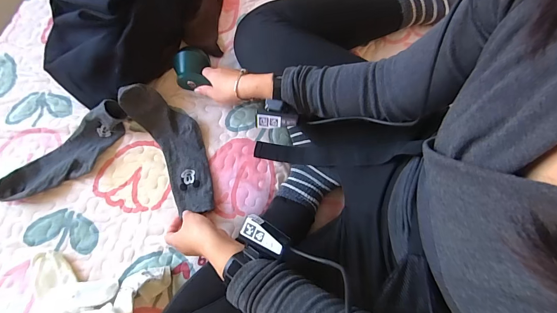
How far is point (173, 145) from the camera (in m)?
0.54
